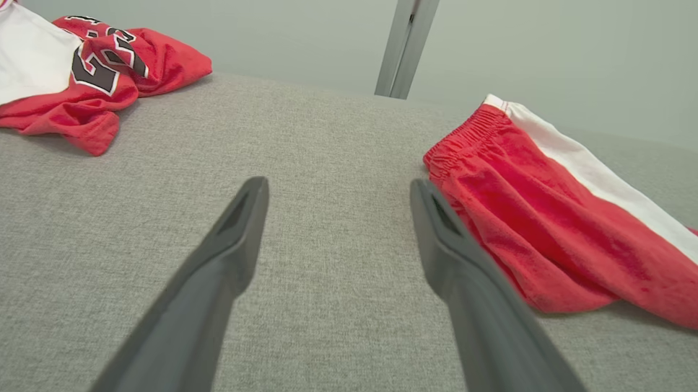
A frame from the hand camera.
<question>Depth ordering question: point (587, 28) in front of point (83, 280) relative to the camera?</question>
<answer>nope</answer>
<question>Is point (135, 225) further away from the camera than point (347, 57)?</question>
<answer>nope</answer>
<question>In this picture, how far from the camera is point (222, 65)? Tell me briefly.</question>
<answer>Looking through the camera, point (222, 65) is about 69.9 centimetres away.</answer>
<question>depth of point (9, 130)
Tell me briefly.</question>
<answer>Judging by eye, point (9, 130) is 25.6 centimetres from the camera.</answer>
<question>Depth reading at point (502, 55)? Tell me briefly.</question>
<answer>The depth of point (502, 55) is 72.9 centimetres.</answer>
